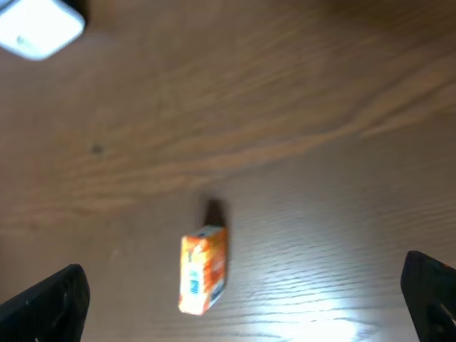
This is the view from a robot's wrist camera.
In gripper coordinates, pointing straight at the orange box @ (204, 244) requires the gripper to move down.
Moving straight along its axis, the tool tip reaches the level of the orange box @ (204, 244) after 16cm.
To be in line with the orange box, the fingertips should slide 3cm left.
